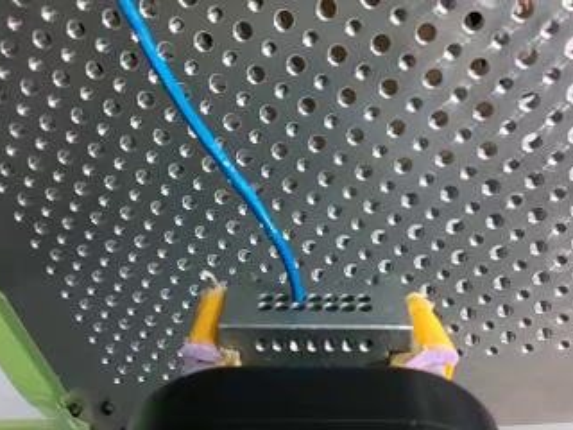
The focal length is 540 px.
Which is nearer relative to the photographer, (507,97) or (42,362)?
(507,97)

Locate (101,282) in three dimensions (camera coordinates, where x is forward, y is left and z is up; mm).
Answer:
(349, 118, -43)

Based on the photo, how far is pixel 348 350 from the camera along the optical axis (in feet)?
0.378

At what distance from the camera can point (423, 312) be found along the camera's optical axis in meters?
0.126

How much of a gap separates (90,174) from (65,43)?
0.071 metres

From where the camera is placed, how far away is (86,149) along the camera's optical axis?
30.0cm

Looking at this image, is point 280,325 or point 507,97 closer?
point 280,325

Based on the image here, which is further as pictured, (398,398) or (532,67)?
(532,67)

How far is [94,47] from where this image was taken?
0.885ft

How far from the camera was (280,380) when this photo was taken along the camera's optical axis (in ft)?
0.264

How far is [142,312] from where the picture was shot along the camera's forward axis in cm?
35.5

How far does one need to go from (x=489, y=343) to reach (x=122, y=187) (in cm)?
23.2

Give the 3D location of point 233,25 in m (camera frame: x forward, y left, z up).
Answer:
(0.251, 0.024, 0.086)

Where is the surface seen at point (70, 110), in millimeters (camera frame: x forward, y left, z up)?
(290, 113, 55)

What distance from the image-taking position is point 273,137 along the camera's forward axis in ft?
0.902

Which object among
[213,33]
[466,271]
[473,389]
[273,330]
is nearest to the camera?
[273,330]

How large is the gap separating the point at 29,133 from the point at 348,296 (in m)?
0.244

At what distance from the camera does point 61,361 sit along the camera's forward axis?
15.57 inches

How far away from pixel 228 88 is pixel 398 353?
18.5 cm

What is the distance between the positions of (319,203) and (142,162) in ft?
0.324

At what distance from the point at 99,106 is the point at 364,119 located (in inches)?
5.38

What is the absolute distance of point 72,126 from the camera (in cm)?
29.4

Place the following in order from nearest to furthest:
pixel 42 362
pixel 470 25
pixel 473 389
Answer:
pixel 470 25, pixel 473 389, pixel 42 362
